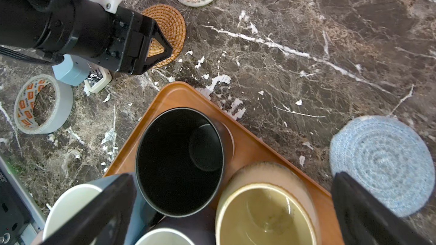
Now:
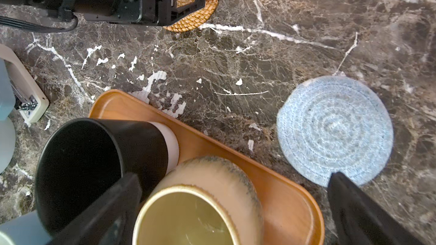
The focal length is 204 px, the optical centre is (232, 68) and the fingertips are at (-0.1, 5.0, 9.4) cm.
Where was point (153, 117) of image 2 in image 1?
[213, 115]
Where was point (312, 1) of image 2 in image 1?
[377, 47]
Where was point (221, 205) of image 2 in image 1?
[303, 207]
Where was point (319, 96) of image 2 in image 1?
[373, 132]
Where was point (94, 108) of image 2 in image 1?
[160, 94]
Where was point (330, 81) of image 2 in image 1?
[385, 121]
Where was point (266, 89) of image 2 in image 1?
[323, 115]
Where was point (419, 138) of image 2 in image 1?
out of view
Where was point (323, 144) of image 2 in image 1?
[370, 174]
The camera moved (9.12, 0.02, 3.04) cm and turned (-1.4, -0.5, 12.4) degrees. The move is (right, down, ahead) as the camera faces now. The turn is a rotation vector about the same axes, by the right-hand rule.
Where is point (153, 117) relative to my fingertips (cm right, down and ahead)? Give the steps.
In image 1: (213, 115)
Lens distortion: small
Corrected for the turn = (213, 115) rotated by (1.4, 0.5, -12.4) degrees = (225, 113)
Disparity in x = 225 − 153 = 72 px
Pixels from centre = 225 − 232 = -7 px
Depth = (focal length × move right − pixels from centre × move ahead) / disparity = (204 × 9.12 − (-7) × 3.04) / 72 = (1860.48 − (-21.28)) / 72 = 1881.76 / 72 = 26.1 cm
Right of the camera ≈ -10.1 cm
Down from the camera ≈ 5.9 cm
Offset = (right, down, depth) − fingertips = (-10.1, 5.9, 26.1) − (-0.1, 5.0, 9.4) = (-10.0, 0.9, 16.7) cm
Between the fingers? no
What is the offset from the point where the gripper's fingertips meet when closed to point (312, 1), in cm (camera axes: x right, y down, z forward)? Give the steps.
In image 1: (377, 47)
Lens distortion: small
Corrected for the turn = (377, 47) rotated by (1.4, 0.5, -12.4) degrees = (372, 11)
Disparity in x = 372 − 312 = 60 px
Pixels from centre = 372 − 232 = 140 px
Depth = (focal length × move right − pixels from centre × move ahead) / disparity = (204 × 9.12 − 140 × 3.04) / 60 = (1860.48 − 425.6) / 60 = 1434.88 / 60 = 23.9 cm
Right of the camera ≈ 9.4 cm
Down from the camera ≈ -7.4 cm
Offset = (right, down, depth) − fingertips = (9.4, -7.4, 23.9) − (-0.1, 5.0, 9.4) = (9.5, -12.4, 14.5) cm
Between the fingers? no
